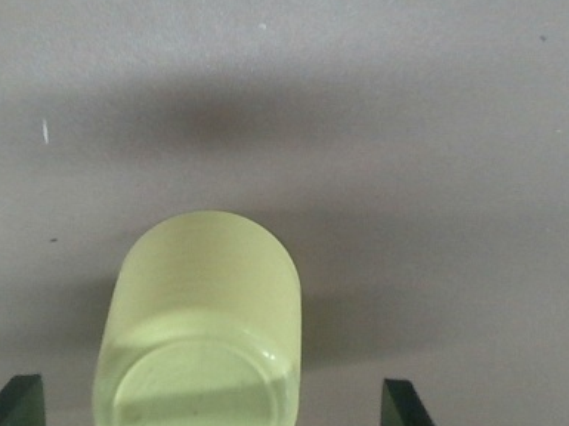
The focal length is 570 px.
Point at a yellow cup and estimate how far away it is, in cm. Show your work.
Location: (195, 395)
Endpoints: (101, 350), (299, 358)
Span in pixels = √((299 - 101)² + (358 - 350)²) = 198 px
Real span ≈ 5.5 cm
Distance = focal length · real span / span in pixels = 570 · 5.5 / 198 = 15.8 cm
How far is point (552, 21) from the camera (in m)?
0.22
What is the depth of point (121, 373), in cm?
15.0
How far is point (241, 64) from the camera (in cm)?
22.0
